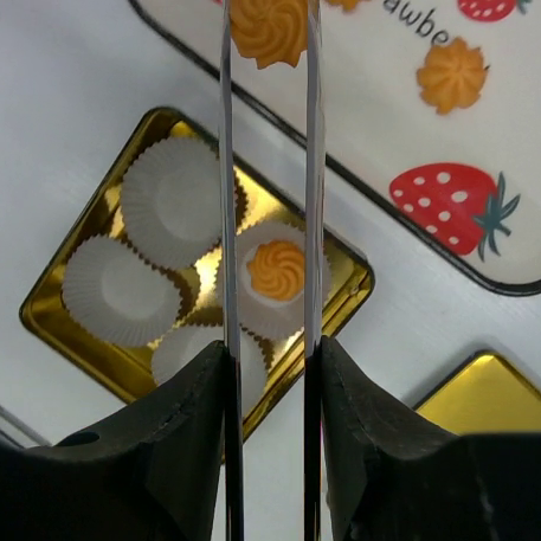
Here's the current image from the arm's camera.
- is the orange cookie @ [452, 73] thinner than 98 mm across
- yes
